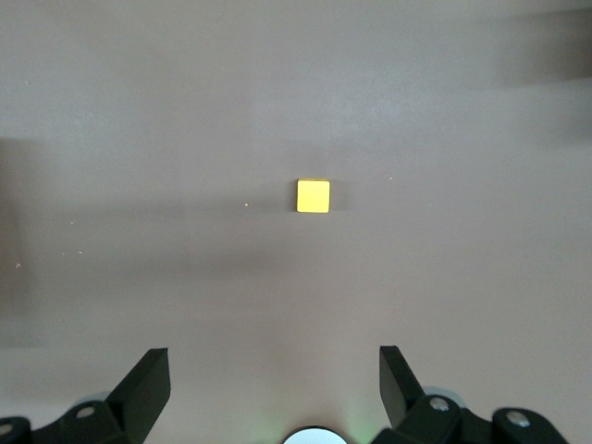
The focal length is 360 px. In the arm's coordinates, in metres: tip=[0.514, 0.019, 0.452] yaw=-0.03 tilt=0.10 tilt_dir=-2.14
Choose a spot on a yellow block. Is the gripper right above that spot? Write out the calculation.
Yellow block: pixel (313, 195)
Going straight down, the gripper lands at: (301, 209)
Offset right in the image ≈ 0.018 m
Offset up in the image ≈ 0.022 m
Image right, in the arm's axes = (cos(yaw), sin(yaw)) = (cos(-0.03), sin(-0.03)) = (1.000, -0.030)
Image up, in the arm's axes = (-sin(yaw), cos(yaw)) = (0.030, 1.000)
Move = offset right × image right + offset up × image up = 0.018 × (1.000, -0.030) + 0.022 × (0.030, 1.000) = (0.019, 0.021) m
Target = tip + move = (0.514, 0.019) + (0.019, 0.021) = (0.533, 0.040) m
Distance to move = √(0.019² + 0.021²) = 0.028 m
Lined up (within 0.02 m)? 0.028 ≥ 0.02, so no
